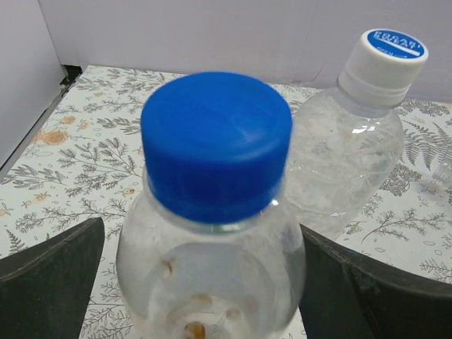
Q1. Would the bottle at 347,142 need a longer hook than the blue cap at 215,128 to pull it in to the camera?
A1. Yes.

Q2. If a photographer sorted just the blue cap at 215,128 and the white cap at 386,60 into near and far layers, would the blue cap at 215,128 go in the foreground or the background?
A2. The foreground.

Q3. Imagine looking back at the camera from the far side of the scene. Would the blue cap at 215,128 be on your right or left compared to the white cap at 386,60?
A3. Right.

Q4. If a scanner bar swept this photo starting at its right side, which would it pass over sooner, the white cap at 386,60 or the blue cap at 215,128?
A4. The white cap.

